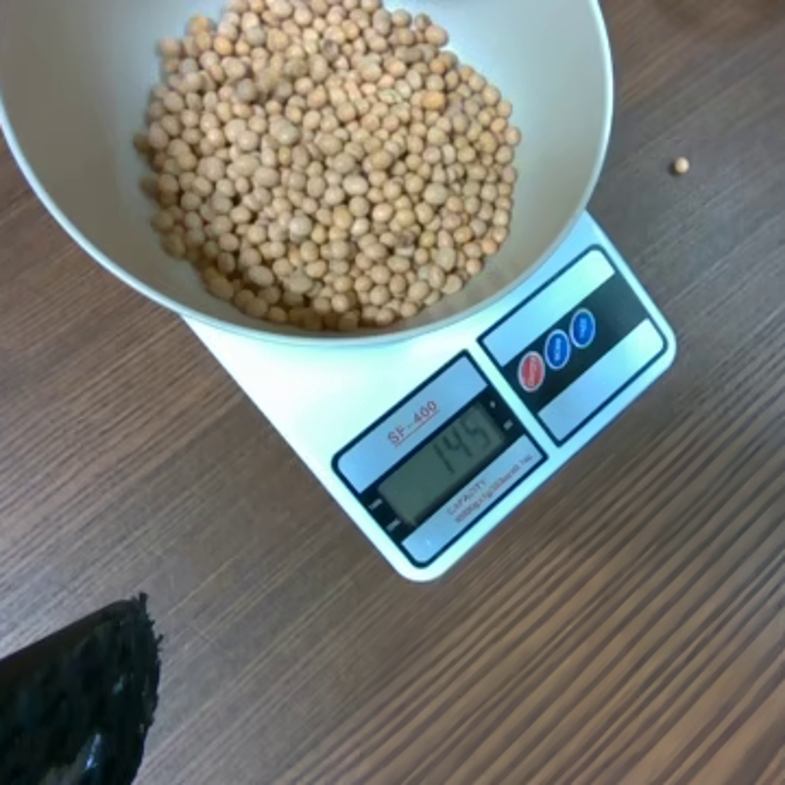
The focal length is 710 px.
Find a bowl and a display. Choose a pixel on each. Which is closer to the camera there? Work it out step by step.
Bowl: at (66, 46), depth ≈ 19.9 cm
Display: at (424, 480), depth ≈ 27.0 cm
Comparison: 19.9 < 27.0
Closer: bowl
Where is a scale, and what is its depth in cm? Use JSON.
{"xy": [435, 424], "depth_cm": 27.2}
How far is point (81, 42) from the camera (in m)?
0.206
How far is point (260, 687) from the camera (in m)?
0.265
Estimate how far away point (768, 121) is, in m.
0.347
